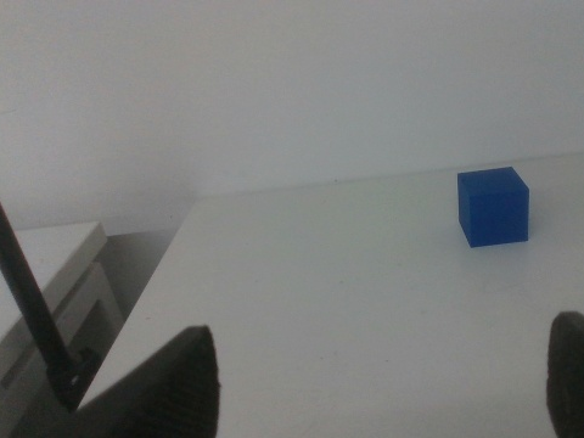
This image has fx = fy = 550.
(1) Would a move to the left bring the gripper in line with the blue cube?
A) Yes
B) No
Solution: B)
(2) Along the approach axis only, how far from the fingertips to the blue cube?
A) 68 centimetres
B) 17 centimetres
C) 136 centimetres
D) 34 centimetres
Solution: D)
